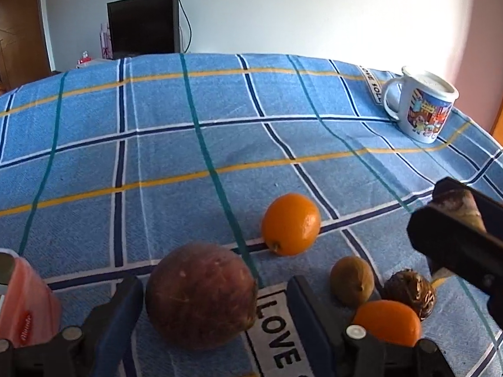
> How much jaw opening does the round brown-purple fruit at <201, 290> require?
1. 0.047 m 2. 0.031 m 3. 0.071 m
1.
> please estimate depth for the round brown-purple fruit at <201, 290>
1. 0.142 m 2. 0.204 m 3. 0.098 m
3.
